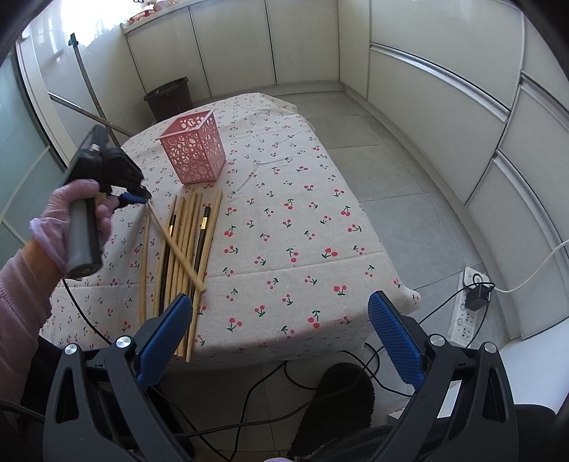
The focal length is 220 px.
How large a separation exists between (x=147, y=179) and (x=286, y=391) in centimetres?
52.5

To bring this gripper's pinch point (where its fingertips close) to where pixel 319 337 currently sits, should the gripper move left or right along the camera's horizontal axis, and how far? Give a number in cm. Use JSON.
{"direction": "right", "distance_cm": 4.2}

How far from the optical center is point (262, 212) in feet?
0.963

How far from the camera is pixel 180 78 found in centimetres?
92.4

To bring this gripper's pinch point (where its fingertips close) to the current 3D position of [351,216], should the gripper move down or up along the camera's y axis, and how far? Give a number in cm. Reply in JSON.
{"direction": "up", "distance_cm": 6.0}

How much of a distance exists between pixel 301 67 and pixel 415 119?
0.823m

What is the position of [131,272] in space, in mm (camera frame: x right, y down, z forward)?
(-216, 55, 260)

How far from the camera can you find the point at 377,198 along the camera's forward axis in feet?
2.087

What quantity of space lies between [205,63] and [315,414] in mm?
1529

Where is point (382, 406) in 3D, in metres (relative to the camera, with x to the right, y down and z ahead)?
(0.215, 0.362, 0.318)

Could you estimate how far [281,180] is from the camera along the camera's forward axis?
12.90 inches

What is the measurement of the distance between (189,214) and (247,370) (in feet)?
1.124

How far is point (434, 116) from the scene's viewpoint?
49.7cm

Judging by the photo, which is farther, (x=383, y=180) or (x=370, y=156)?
(x=370, y=156)

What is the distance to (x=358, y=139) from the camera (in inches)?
32.80

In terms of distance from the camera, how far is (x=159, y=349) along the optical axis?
0.070 meters

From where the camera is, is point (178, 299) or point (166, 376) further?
point (166, 376)

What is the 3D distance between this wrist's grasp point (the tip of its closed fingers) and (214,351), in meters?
0.131

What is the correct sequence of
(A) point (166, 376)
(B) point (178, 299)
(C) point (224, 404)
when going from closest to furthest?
(B) point (178, 299)
(C) point (224, 404)
(A) point (166, 376)

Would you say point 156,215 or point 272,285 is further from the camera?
point 156,215

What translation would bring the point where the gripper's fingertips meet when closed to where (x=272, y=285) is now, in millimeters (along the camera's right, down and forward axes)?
(-10, 19, 103)

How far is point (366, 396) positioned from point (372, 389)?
0.079ft

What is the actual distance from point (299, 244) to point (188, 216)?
0.167m

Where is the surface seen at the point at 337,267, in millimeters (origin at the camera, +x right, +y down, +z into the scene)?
(63, 36, 236)

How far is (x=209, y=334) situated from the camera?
0.206 metres

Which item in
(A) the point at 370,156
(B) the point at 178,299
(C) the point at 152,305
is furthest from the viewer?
(A) the point at 370,156

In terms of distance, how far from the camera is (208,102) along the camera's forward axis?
1143 millimetres
